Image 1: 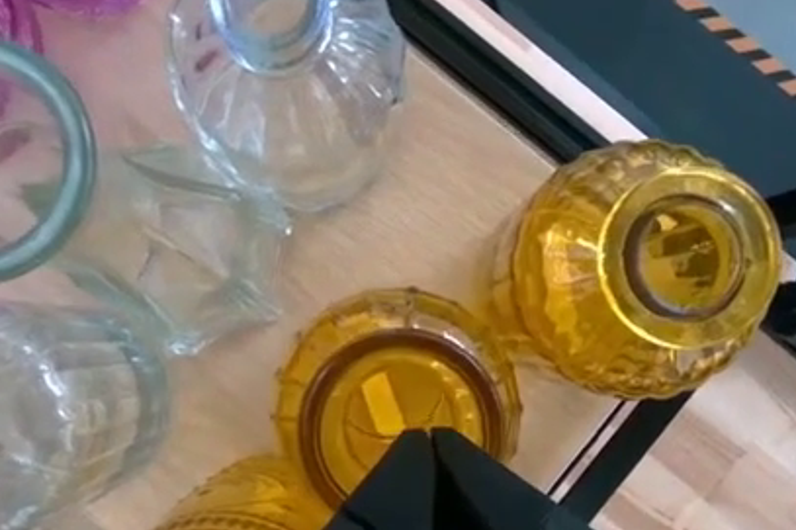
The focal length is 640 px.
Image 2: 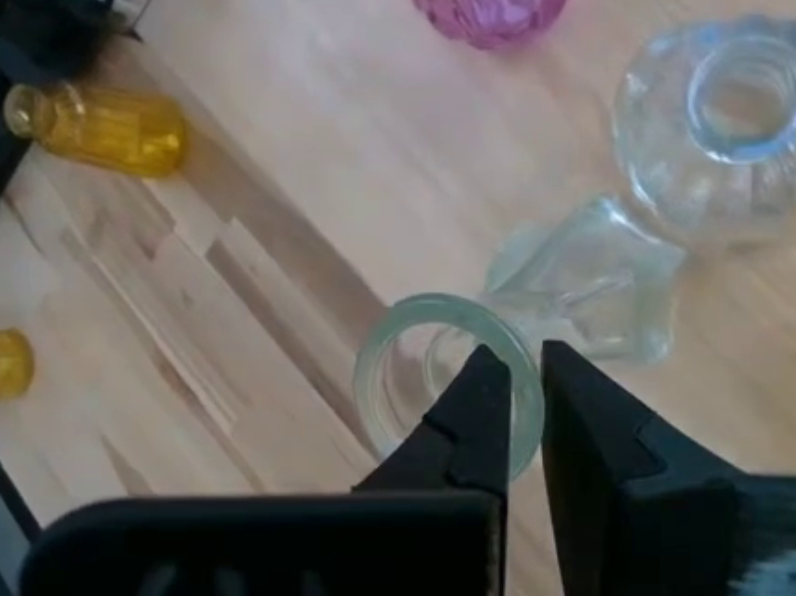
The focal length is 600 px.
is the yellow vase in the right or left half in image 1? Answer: right
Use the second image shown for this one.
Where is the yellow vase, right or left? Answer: left
